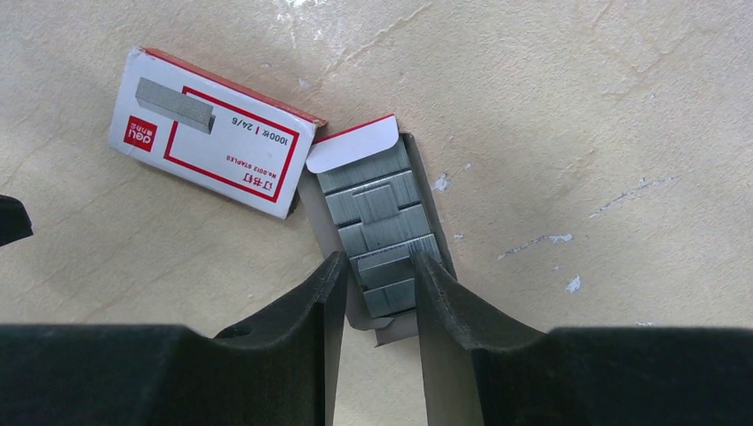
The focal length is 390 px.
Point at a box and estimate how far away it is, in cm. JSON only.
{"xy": [197, 126], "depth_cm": 13.4}
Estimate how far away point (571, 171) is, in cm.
14.9
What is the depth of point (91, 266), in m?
0.166
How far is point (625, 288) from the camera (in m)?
0.160
